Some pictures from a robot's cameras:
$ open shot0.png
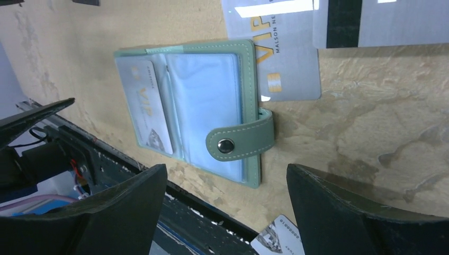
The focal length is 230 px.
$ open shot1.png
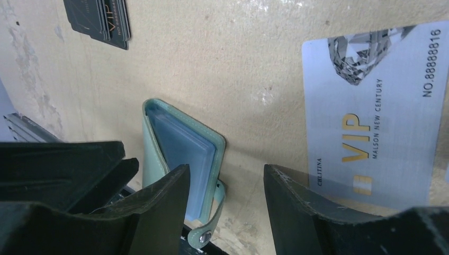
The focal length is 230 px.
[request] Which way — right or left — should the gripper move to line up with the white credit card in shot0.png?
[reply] left
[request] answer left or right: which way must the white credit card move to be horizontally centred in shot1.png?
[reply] left
